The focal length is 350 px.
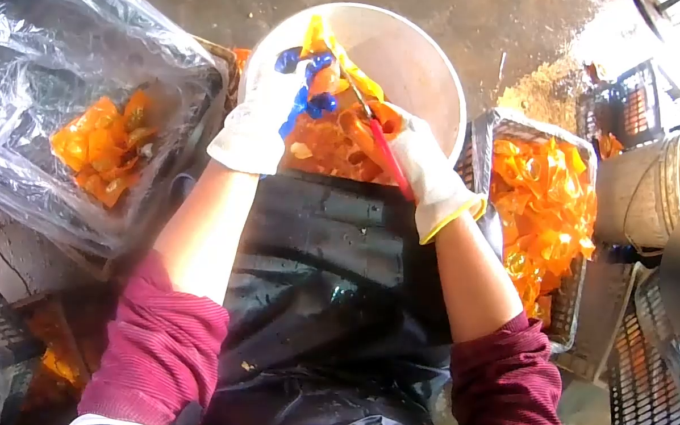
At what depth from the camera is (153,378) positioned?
19.1 cm

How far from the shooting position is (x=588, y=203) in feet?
1.948

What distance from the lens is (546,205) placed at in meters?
0.576

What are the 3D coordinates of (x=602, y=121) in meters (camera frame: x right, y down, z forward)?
(0.885, -0.295, 0.892)

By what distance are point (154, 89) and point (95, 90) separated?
0.117 metres

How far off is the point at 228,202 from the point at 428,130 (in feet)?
0.727

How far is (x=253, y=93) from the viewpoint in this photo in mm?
304

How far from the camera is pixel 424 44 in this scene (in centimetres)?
49.1

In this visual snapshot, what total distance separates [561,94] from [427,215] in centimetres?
88.4

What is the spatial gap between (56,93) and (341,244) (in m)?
0.538

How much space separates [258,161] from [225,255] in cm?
9.0

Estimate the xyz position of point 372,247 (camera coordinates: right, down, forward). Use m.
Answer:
(0.034, 0.036, 0.362)

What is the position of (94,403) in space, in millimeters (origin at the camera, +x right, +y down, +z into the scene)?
(-161, 131, 167)

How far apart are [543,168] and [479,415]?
0.494m

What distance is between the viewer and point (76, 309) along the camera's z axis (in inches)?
23.10

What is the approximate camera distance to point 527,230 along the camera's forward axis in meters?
0.608

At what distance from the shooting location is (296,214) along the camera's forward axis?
0.349 metres

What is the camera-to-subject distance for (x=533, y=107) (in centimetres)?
83.6
